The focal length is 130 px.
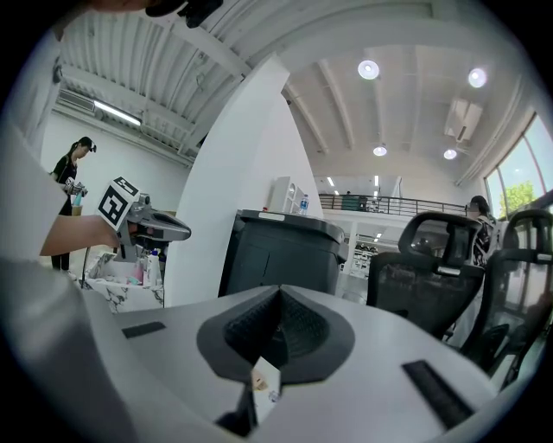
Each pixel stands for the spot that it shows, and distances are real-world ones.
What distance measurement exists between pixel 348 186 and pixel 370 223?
84.55 inches

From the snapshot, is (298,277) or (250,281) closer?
(298,277)

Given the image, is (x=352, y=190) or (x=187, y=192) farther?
(x=352, y=190)

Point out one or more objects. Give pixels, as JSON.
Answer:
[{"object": "small pale slip", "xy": [263, 383]}]

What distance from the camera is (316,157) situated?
6232 millimetres

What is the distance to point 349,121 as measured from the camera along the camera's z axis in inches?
155.59

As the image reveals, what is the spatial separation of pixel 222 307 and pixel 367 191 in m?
6.964

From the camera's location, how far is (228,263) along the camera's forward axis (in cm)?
69.6

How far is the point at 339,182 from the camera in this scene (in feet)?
19.667

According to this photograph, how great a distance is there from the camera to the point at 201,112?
145.8 centimetres

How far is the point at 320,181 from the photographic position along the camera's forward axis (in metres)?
6.468

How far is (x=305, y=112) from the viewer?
158.69 inches

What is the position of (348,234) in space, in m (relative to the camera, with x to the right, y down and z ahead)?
(3.176, 0.566, 5.466)

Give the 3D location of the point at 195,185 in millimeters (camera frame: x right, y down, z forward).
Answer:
(-357, -155, 497)

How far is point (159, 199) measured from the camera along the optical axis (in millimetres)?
2960

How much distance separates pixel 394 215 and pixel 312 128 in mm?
4951

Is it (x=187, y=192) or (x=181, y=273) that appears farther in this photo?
(x=187, y=192)

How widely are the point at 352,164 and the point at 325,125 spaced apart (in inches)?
83.31
